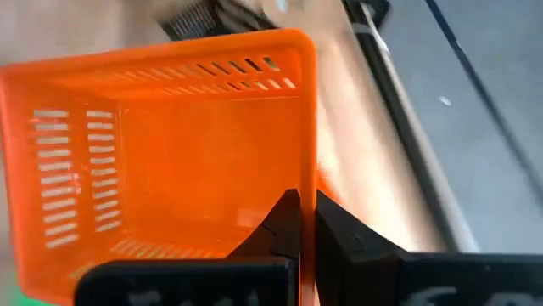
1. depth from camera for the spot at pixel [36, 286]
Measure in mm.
141 mm
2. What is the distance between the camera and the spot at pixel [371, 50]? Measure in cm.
45.2 cm
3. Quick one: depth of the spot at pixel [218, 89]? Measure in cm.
15.3 cm
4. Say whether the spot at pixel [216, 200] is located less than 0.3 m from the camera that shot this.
yes
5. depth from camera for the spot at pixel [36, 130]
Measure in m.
0.143 m
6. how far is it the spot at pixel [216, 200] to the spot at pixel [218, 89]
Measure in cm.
6.7 cm
